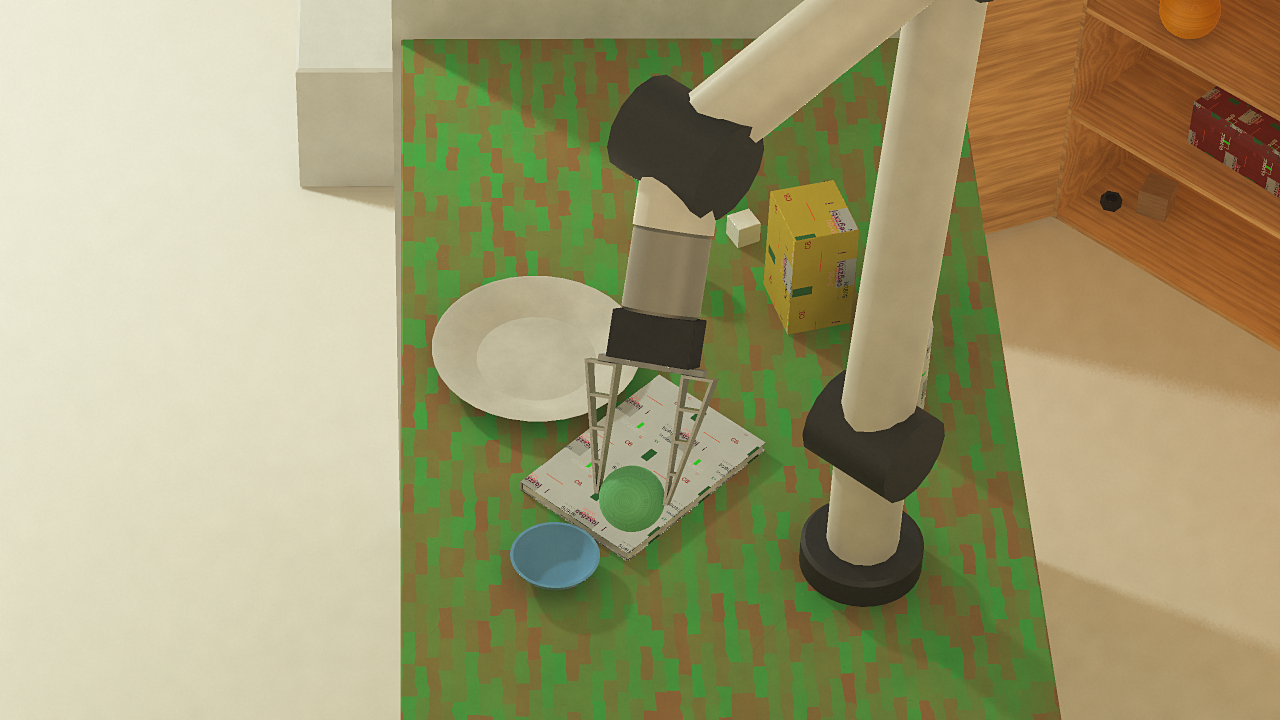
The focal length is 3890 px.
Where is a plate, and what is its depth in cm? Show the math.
Pixel: (527, 347)
Endpoints: (441, 317), (584, 364)
Apparent size = √((584 - 441)² + (364 - 317)²) = 151 px
Real size ≈ 15.4 cm
Distance = focal length · real size / apparent size = 3890 · 15.4 / 151 = 396.7 cm
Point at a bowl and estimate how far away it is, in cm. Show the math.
Pixel: (555, 555)
Endpoints: (510, 556), (599, 556)
Apparent size = 599 - 510 = 89 px
Real size ≈ 8.5 cm
Distance = focal length · real size / apparent size = 3890 · 8.5 / 89 = 371.5 cm
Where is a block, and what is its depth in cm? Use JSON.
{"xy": [743, 228], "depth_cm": 405.0}
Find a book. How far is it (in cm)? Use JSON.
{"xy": [649, 450], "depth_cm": 383.4}
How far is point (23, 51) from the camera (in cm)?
547.6
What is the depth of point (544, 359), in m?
3.93
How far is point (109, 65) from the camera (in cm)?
546.0
